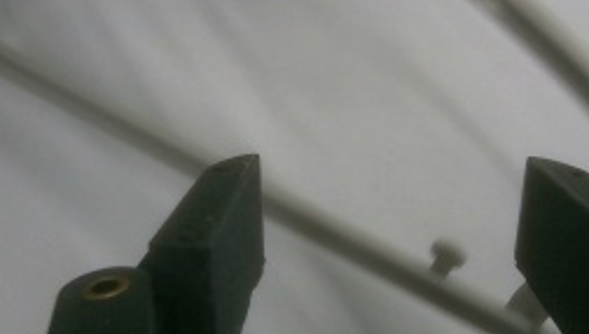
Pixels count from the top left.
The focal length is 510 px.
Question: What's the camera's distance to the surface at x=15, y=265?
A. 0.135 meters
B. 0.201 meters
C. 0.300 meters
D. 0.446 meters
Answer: B.

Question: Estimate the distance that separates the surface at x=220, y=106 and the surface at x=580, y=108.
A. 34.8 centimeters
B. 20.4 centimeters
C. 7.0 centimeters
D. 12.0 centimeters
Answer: B.

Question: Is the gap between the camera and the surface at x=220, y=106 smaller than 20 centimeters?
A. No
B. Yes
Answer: A.

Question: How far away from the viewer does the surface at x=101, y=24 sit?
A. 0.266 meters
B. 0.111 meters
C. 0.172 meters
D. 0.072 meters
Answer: A.

